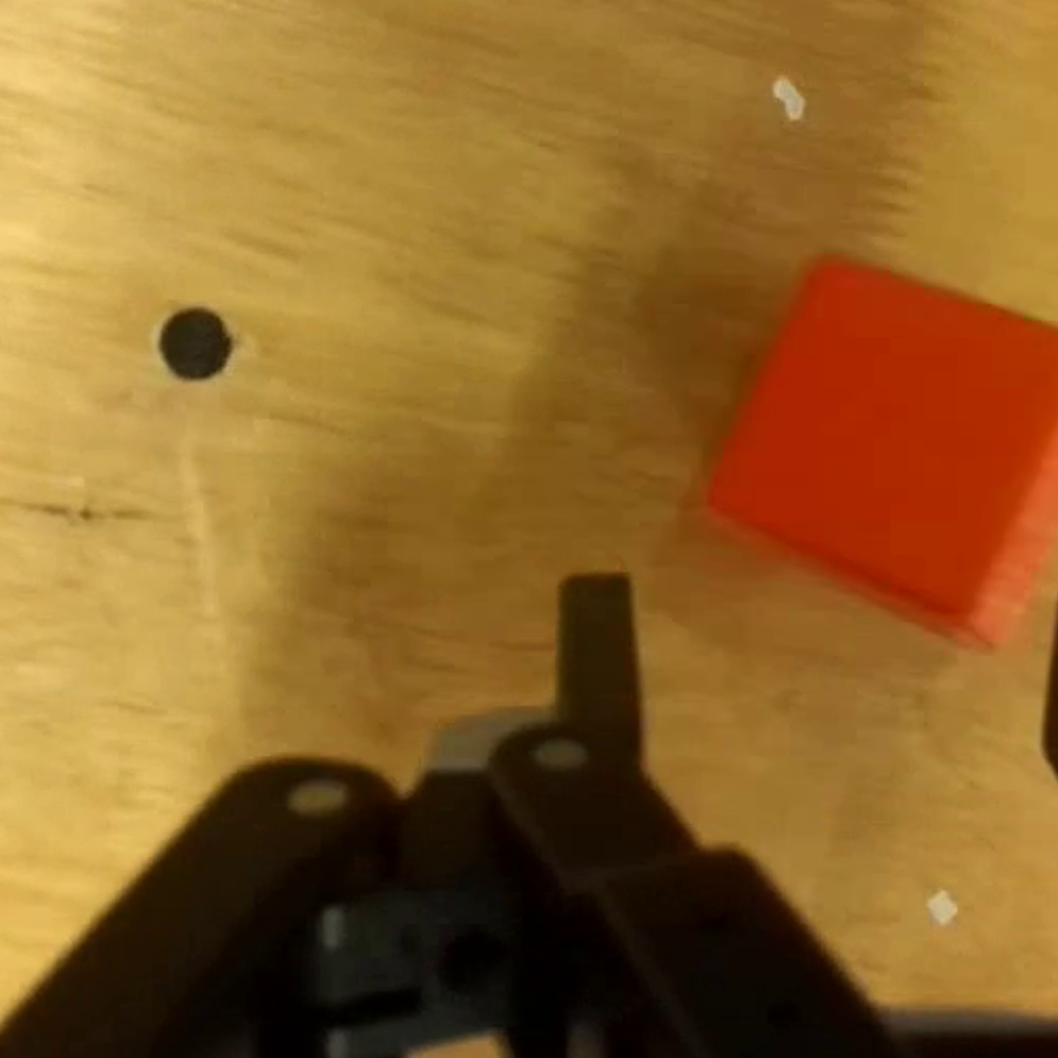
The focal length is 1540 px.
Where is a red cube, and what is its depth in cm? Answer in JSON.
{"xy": [914, 445], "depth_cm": 18.6}
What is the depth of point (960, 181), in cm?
21.7
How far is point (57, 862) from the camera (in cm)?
20.5
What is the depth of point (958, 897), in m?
0.232
